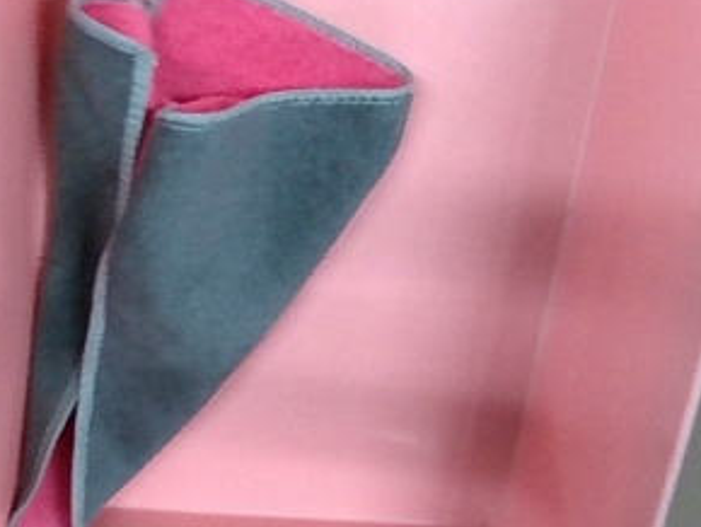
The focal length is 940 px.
From the camera, how far is the spot at x=665, y=20? No need to be exact. From the viewpoint of this photo, the spot at x=665, y=20 is 0.35m away.
What's the camera depth reading for the spot at x=47, y=477? No need to be exact. The camera's distance to the spot at x=47, y=477 comes out to 0.36m.
How far off is the spot at x=293, y=305 from whoever took this picture? No need to be exact. Measured from the camera, the spot at x=293, y=305 is 0.40m away.
distance from camera to the spot at x=603, y=404? No need to be exact. In this image, the depth of the spot at x=603, y=404 is roughly 0.36m.
Estimate the distance between the camera and the spot at x=499, y=51. No need to be exact. Seen from the camera, the spot at x=499, y=51 lies at a depth of 0.38m.
Estimate how far from the lens the spot at x=22, y=117 is. No need to be exact. Seen from the camera, the spot at x=22, y=117 lies at a depth of 0.32m.
What's the as-the-crow-flies distance from the spot at x=499, y=51 to the spot at x=47, y=477? No need to be exact. The spot at x=499, y=51 and the spot at x=47, y=477 sit about 0.25m from each other.
distance from camera to the spot at x=581, y=153? No need to be exact. Looking through the camera, the spot at x=581, y=153 is about 0.39m away.
